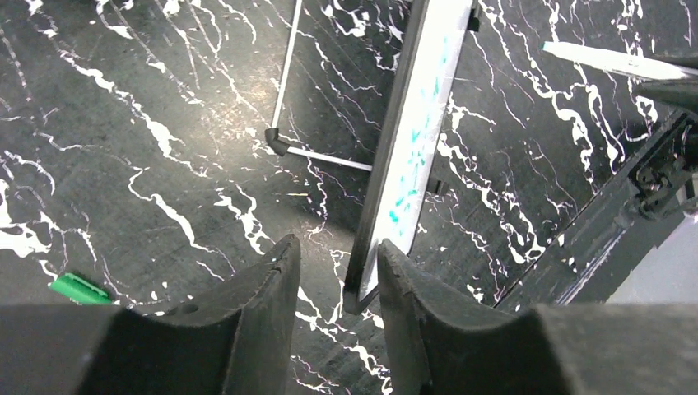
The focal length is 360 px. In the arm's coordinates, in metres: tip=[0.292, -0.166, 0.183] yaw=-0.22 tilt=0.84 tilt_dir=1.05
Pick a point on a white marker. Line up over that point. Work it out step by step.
White marker: at (614, 62)
Where the gripper would land: (336, 243)
Error right in the picture: about 0.159 m
Error up in the picture: about 0.090 m
Picture right, in the arm's axes = (cos(yaw), sin(yaw)) = (cos(-0.22), sin(-0.22)) = (0.976, -0.218)
Picture up, in the arm's axes = (-sin(yaw), cos(yaw)) = (0.218, 0.976)
Move = error right * picture right + error up * picture up = 0.159 * (0.976, -0.218) + 0.090 * (0.218, 0.976) = (0.175, 0.053) m
New position = tip + move = (0.292, -0.166) + (0.175, 0.053) = (0.467, -0.113) m
Length of the move = sqrt(0.175^2 + 0.053^2) = 0.183 m
Already lined up (within 0.02 m)? 0.183 >= 0.02, so no
